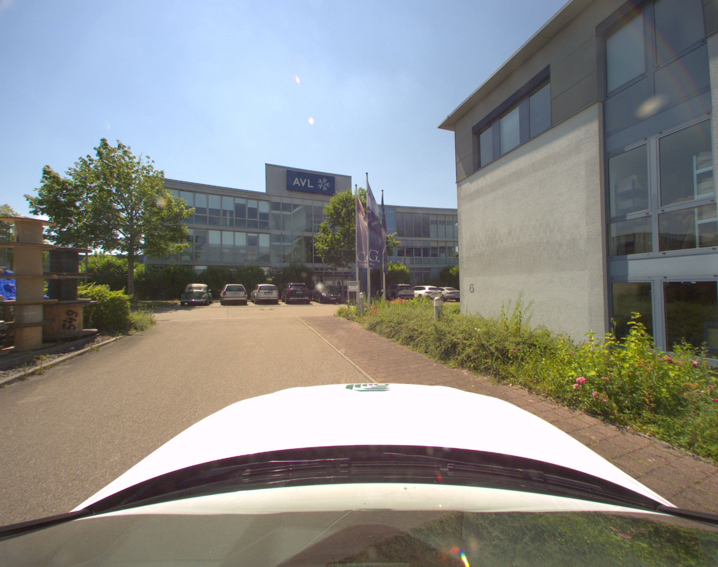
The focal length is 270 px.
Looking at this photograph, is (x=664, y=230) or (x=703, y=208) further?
(x=664, y=230)

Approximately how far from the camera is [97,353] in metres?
6.05

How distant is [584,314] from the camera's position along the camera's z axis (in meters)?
7.40

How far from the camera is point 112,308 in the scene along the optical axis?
8.17 m

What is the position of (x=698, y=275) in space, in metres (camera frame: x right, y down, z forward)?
(6.88, -0.13, 5.53)

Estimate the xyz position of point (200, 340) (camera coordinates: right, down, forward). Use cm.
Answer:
(-449, 158, 738)

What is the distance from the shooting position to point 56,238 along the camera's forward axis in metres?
15.4

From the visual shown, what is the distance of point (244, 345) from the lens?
6.70 m

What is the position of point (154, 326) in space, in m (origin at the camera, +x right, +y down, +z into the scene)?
(-7.49, 1.57, 9.59)

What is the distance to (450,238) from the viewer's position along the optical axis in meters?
36.7

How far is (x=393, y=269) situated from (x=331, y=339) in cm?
2351

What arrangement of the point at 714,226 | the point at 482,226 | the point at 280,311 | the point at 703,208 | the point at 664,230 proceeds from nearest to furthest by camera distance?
the point at 714,226, the point at 703,208, the point at 664,230, the point at 482,226, the point at 280,311

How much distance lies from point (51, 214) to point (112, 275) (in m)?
6.72

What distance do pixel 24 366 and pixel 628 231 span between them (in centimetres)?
1334

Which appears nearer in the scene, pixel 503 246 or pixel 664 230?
pixel 664 230

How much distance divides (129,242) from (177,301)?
507cm

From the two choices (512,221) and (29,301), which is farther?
(512,221)

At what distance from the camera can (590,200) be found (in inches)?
285

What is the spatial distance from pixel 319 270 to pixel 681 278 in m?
30.9

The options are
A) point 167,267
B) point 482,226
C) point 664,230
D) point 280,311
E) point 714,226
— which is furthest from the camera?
point 167,267

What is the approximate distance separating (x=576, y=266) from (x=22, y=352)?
1352 cm

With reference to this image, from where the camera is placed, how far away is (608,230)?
23.5 feet

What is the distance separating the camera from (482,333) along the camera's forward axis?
5.38m
